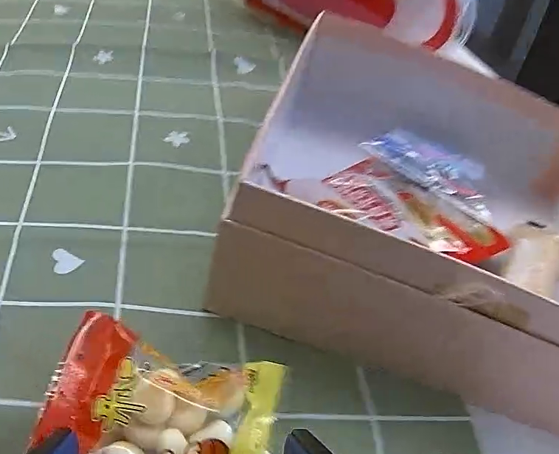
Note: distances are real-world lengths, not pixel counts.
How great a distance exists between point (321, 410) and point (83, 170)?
17.0 cm

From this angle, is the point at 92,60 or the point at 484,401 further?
the point at 92,60

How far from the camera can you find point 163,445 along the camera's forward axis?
13.0 centimetres

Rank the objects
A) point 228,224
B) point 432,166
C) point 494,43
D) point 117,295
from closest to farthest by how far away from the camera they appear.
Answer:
point 228,224, point 117,295, point 432,166, point 494,43

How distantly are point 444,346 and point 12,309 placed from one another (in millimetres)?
173

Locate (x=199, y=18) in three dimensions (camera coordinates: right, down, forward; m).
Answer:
(-0.062, -0.181, 0.446)

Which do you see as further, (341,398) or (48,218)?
(48,218)

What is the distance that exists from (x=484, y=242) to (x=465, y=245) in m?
0.017

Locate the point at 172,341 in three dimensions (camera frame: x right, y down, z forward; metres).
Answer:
(-0.041, 0.045, 0.209)

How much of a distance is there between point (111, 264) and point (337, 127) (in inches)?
7.20

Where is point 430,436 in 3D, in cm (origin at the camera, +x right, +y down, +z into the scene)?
(6.3, 8.1, 20.5)

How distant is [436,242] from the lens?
0.839 feet

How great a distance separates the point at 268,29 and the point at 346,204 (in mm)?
259

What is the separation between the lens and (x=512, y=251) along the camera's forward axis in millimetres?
281

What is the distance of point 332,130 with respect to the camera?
1.146ft

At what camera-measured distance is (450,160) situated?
12.95 inches

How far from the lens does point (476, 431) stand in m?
0.212

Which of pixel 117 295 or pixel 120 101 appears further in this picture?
pixel 120 101

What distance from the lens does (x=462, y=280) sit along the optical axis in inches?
7.30

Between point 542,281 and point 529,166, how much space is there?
0.115 metres

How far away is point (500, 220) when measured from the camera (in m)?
0.330

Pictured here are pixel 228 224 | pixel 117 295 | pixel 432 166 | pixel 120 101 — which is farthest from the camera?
pixel 120 101

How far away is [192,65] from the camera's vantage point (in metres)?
0.379
